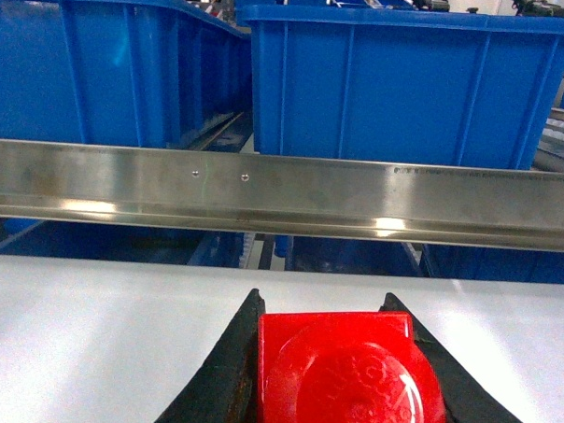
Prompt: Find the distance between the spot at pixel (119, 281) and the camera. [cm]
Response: 49.5

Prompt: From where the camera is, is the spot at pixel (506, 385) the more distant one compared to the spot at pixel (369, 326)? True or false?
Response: true

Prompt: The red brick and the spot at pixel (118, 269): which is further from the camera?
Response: spot at pixel (118, 269)

